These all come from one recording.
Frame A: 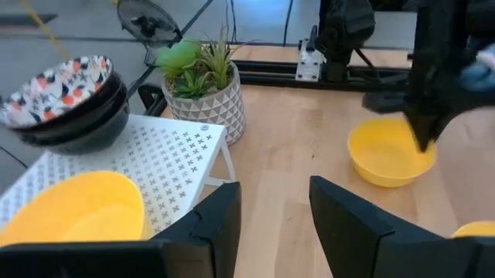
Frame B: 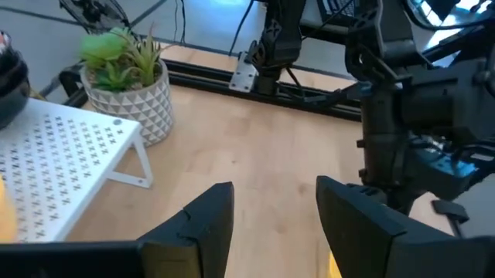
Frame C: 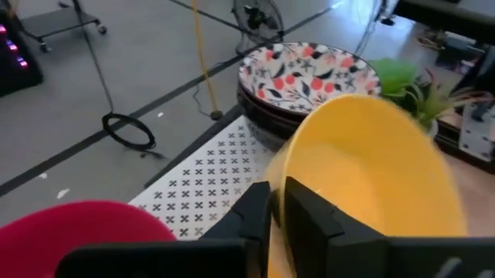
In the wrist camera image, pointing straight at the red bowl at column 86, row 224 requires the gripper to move down.
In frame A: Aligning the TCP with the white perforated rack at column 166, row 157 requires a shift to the left.
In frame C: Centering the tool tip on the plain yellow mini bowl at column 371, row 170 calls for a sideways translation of 67 mm right.
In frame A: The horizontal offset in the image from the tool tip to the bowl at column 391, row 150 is 230 mm right.
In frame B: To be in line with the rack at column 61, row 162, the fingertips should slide 210 mm left.
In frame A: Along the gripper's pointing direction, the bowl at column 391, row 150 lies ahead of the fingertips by 298 mm.
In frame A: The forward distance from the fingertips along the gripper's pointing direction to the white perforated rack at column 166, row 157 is 174 mm.
